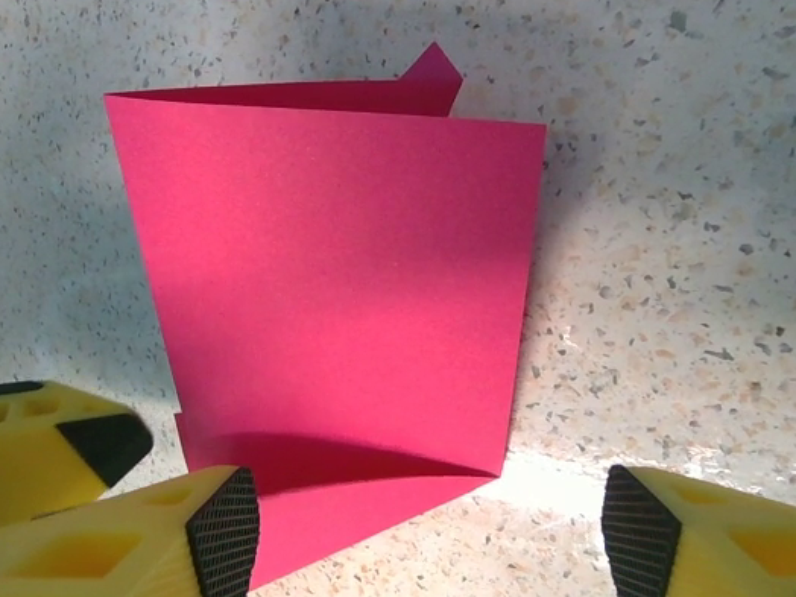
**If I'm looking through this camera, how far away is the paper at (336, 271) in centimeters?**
It's about 13.7cm away.

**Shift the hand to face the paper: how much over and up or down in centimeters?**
Translate 2.1cm left and 1.2cm up.

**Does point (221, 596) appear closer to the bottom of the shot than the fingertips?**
Yes.

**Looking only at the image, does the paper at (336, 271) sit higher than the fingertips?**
Yes.

